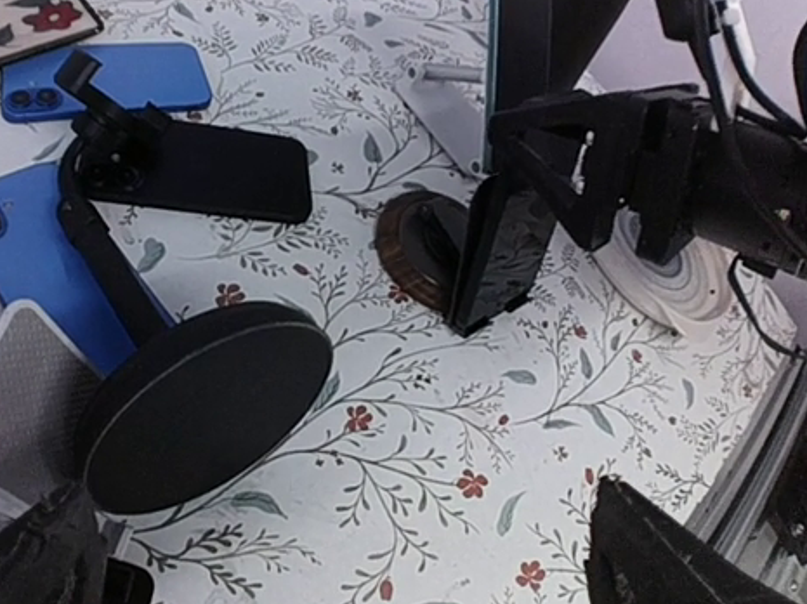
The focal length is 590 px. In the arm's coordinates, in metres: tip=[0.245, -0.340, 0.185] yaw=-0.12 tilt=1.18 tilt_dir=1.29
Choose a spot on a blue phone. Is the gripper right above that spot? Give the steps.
Blue phone: at (143, 73)
Going straight down, the gripper lands at: (199, 588)
Offset right in the image ≈ -0.087 m
Offset up in the image ≈ 0.313 m
Image right, in the arm's axes = (cos(yaw), sin(yaw)) = (cos(-0.12), sin(-0.12)) = (0.993, -0.120)
Image up, in the arm's axes = (-sin(yaw), cos(yaw)) = (0.120, 0.993)
Move = offset right × image right + offset up × image up = -0.087 × (0.993, -0.120) + 0.313 × (0.120, 0.993) = (-0.049, 0.321) m
New position = tip + move = (0.245, -0.340) + (-0.049, 0.321) = (0.196, -0.019) m
Length of the move = √((-0.049)² + 0.321²) = 0.325 m
Lined up (within 0.02 m)? 0.325 ≥ 0.02, so no
